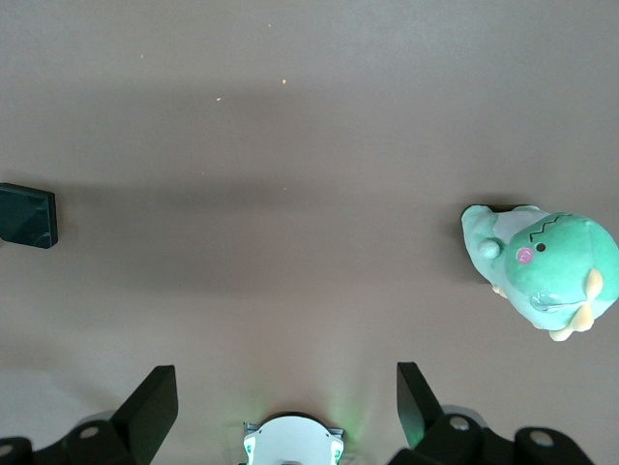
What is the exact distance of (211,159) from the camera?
1.600ft

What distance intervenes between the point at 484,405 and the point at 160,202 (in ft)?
2.113

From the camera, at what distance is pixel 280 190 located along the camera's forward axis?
50.3 cm

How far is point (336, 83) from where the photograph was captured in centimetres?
44.5

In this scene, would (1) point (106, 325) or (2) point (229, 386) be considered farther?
(2) point (229, 386)

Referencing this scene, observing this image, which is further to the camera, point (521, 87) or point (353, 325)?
point (353, 325)

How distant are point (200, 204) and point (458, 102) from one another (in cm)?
35.8

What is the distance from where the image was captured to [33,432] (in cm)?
72.8

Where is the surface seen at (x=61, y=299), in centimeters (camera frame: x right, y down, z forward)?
(-39.8, 10.5, 59.0)

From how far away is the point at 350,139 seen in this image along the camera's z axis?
0.472 metres

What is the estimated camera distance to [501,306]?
57.5 cm

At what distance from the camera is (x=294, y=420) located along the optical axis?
26.41 inches

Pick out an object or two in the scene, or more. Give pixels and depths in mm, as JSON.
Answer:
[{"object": "toy", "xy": [541, 266], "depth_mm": 364}]

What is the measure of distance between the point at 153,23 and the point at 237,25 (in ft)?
0.316

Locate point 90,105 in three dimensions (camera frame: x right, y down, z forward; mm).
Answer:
(-276, -160, 462)

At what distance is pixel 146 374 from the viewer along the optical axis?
653mm

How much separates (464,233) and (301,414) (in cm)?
44.1

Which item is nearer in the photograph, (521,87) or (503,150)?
(521,87)
